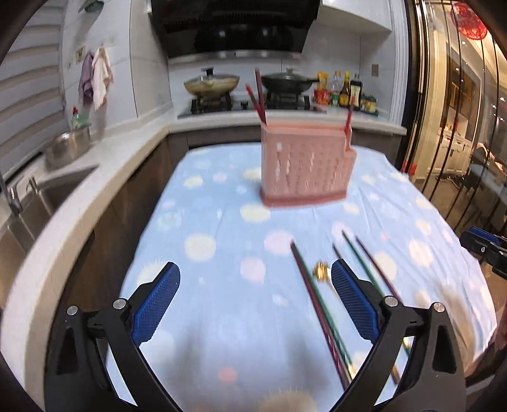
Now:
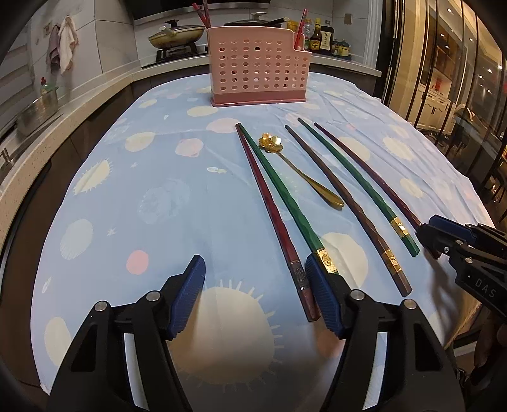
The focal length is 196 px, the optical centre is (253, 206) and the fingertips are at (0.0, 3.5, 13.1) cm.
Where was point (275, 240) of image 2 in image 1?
[332, 364]
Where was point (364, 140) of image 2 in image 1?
[394, 253]
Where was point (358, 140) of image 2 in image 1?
[389, 254]
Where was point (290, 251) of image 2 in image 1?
[341, 369]
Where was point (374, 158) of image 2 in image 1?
[399, 275]
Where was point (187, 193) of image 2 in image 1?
[260, 323]
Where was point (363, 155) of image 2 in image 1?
[391, 273]
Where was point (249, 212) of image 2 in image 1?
[309, 343]
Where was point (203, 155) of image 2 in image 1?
[267, 282]
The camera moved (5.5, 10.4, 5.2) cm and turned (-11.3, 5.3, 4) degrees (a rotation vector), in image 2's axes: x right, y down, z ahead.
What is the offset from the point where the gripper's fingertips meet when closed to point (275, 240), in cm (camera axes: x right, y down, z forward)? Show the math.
Match in image 1: (332, 364)
Lens distortion: too large to triangulate
Depth by eye ≈ 13.5 cm
Right of the camera = (x − centre x) × depth / focal length = (275 − 253) × 13.5 / 196 = 1.5 cm
Down from the camera = (y − centre y) × depth / focal length = (240 − 206) × 13.5 / 196 = 2.3 cm
Offset = (right, down, depth) − fingertips = (1.5, 2.3, 13.5) − (0.0, 3.5, 13.1) = (1.5, -1.2, 0.4) cm
Between the fingers? maybe
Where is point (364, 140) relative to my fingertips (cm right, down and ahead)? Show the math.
Match in image 1: (394, 253)
Lens distortion: too large to triangulate
Depth by eye ≈ 24.0 cm
Right of the camera ≈ 16.1 cm
Down from the camera ≈ -9.5 cm
Offset = (right, down, depth) − fingertips = (16.1, -9.5, 24.0) − (0.0, 3.5, 13.1) = (16.1, -13.0, 10.9) cm
Between the fingers? no
